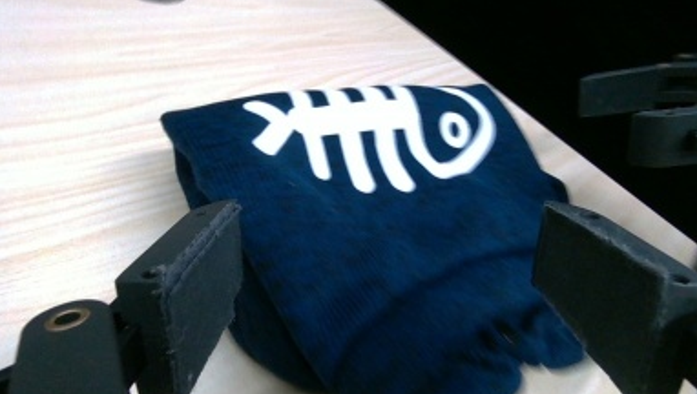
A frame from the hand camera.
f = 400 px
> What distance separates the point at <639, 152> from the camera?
About 6.6 inches
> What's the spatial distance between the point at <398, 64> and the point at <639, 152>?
About 9.4 inches
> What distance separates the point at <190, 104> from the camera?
About 9.6 inches
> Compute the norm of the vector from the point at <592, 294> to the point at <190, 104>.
About 9.2 inches
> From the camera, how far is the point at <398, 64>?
About 14.4 inches
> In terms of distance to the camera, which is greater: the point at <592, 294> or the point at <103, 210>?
The point at <103, 210>
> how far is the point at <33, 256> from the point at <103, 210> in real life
About 1.2 inches
